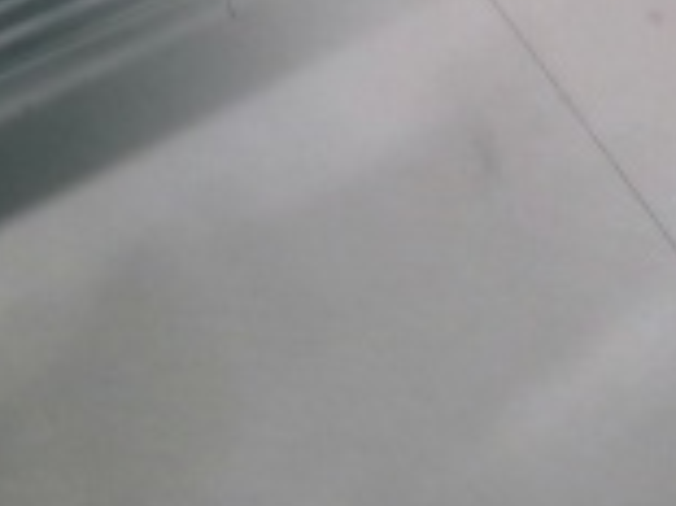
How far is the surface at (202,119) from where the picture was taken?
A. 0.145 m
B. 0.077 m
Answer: A.
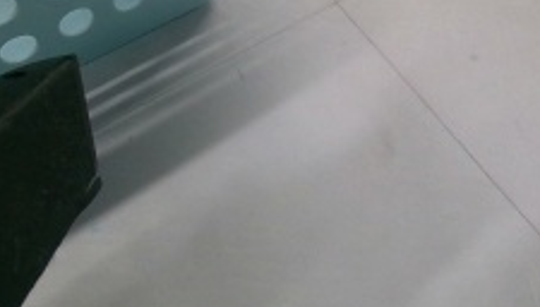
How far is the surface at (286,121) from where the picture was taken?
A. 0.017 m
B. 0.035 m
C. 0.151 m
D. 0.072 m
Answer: C.
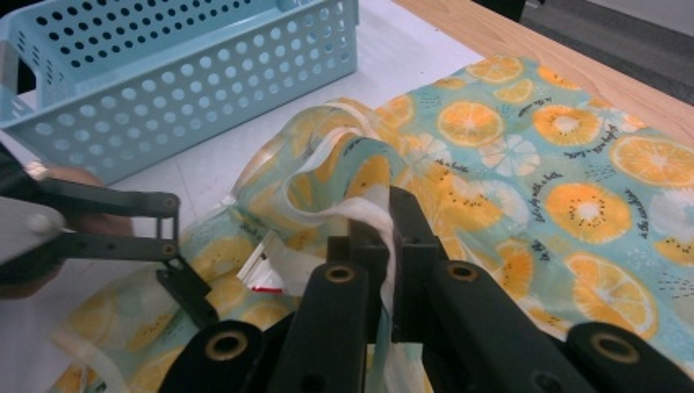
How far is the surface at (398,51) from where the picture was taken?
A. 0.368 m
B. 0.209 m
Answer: A.
